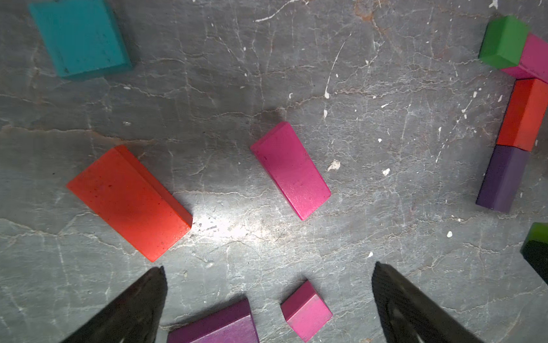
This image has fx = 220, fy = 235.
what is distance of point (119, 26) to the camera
112 mm
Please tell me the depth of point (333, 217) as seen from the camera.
180 mm
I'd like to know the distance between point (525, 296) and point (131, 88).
492 mm
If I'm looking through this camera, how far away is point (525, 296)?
301 mm
